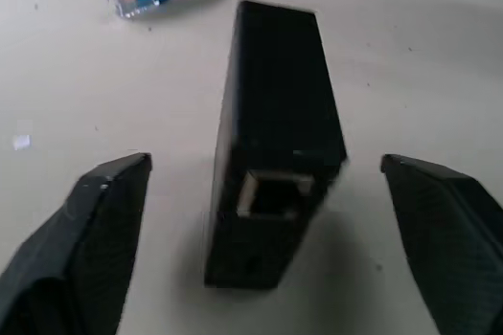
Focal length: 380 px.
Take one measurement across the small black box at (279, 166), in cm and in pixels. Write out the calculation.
Real span ≈ 8.1 cm
Opposite edges: (263, 289), (300, 9)
Apparent span = √((300 − 263)² + (289 − 9)²) = 282 px
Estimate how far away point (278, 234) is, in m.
0.09
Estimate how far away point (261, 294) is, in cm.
10.4
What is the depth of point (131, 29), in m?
0.18
